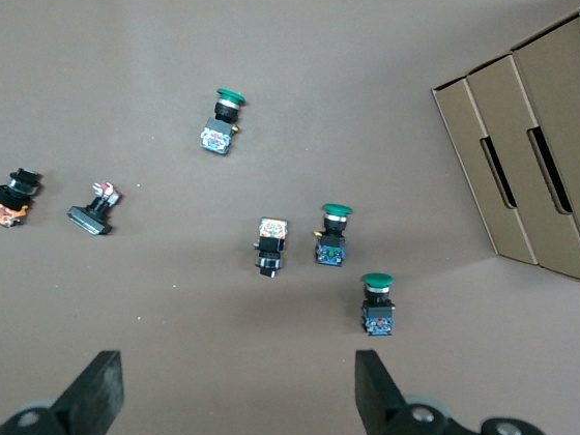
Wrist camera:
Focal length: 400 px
### Tell me whether the cardboard box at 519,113 is left or right of the end effector. Answer in JSON.
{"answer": "right"}

### How big a vertical shift, in the gripper's frame, aims the gripper at the cardboard box in millimeters? Answer in JSON. Positive means down.
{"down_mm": -134}

### Depth to the cardboard box, please. Report lengths in millimeters. Answer in JSON.
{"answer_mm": 380}

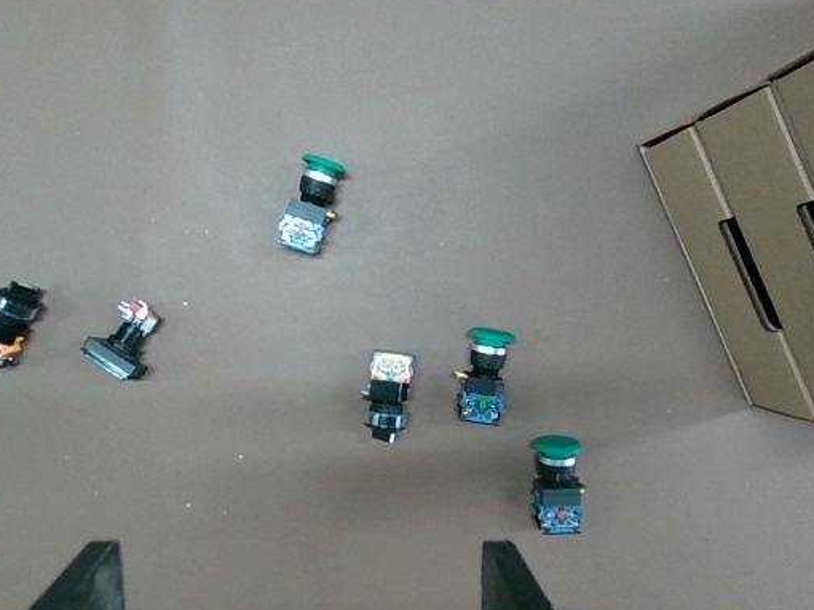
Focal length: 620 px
### Tell me whether the cardboard box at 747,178 is left or right of the end effector. Answer in JSON.
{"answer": "right"}

### How big a vertical shift, in the gripper's frame, aims the gripper at the cardboard box in millimeters? Answer in JSON. Count down as positive.
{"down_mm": -137}

### Depth to the cardboard box, please. Report lengths in millimeters. Answer in JSON.
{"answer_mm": 396}

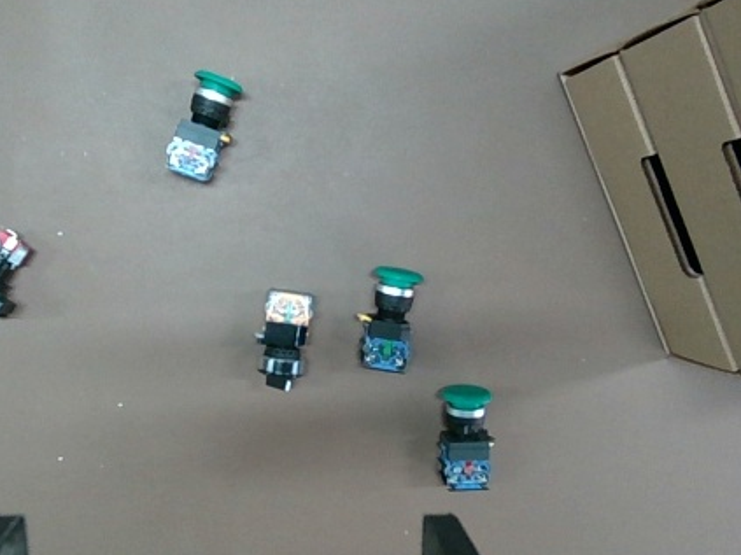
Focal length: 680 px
### Tell me whether the cardboard box at 699,114 is left or right of the end effector. Answer in JSON.
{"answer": "right"}

### How big a vertical shift, in the gripper's frame, aims the gripper at the cardboard box at 699,114 in millimeters? Answer in JSON. Count down as positive.
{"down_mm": -135}

### Depth to the cardboard box at 699,114, please. Report lengths in millimeters. Answer in JSON.
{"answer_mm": 385}

